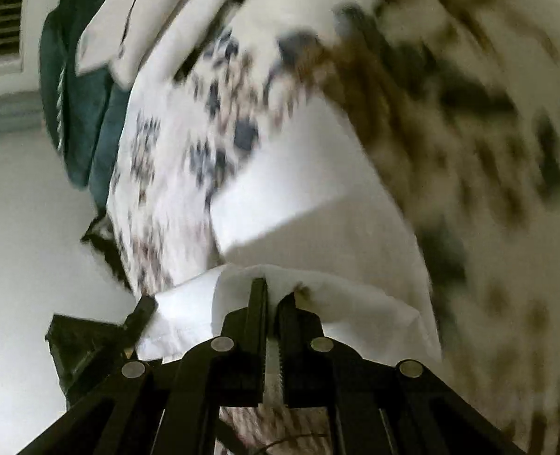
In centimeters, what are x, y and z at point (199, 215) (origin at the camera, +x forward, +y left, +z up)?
(38.9, 11.2, 1.6)

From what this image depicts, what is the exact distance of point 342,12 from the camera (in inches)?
6.84

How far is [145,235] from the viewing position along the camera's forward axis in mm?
628

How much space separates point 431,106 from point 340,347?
0.518 ft

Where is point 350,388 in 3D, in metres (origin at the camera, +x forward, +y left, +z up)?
(0.064, -0.018, -0.042)

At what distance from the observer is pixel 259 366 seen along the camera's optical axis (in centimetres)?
7.8

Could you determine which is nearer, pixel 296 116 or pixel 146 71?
pixel 296 116

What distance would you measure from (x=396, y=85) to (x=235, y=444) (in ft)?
2.507

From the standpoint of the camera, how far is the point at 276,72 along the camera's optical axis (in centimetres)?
23.8

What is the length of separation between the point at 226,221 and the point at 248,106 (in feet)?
0.418

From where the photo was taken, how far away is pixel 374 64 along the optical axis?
17.3cm

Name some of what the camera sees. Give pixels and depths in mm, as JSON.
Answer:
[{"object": "bedspread", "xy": [483, 35], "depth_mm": 111}, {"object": "dark teal cushion", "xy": [81, 83], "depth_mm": 480}]

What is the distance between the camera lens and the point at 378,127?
0.185 meters

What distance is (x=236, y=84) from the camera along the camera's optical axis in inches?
11.00

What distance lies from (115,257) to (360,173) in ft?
6.964

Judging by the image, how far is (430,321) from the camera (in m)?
0.181

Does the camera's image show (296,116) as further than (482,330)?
Yes

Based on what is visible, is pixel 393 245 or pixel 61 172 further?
pixel 61 172
